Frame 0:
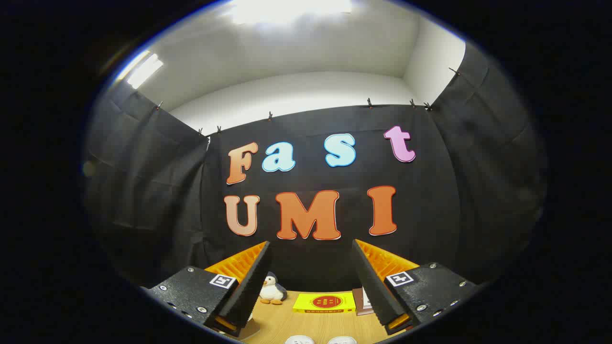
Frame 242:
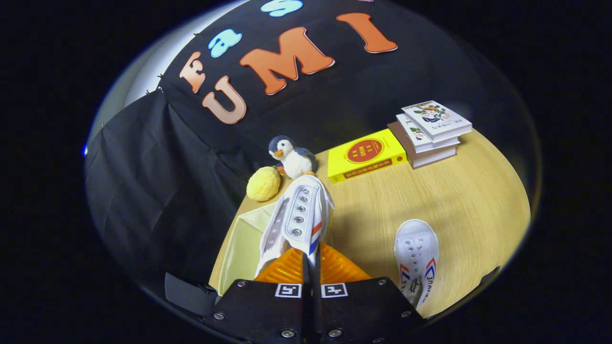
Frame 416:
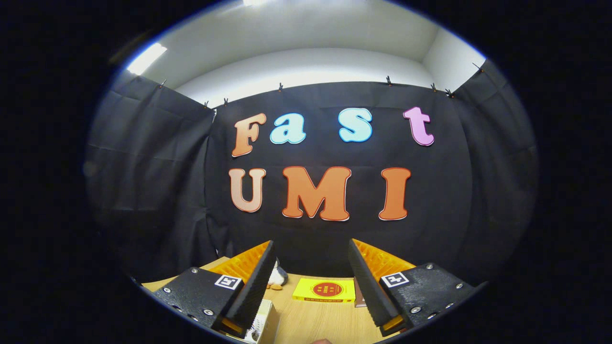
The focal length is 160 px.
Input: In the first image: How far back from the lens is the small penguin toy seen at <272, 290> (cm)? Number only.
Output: 52.2
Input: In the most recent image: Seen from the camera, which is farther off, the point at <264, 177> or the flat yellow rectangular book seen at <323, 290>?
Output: point at <264, 177>
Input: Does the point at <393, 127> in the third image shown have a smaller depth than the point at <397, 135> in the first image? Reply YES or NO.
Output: YES
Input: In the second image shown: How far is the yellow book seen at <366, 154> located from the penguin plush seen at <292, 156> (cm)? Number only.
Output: 26.9
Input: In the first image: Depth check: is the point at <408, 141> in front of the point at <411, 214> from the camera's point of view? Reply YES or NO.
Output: NO
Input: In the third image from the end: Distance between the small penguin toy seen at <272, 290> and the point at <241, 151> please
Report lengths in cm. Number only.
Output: 112.6
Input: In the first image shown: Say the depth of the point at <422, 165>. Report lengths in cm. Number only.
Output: 79.9
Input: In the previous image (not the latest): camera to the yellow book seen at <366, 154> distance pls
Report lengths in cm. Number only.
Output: 49.0
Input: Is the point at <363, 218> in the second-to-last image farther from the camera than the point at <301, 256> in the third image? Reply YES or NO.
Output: NO
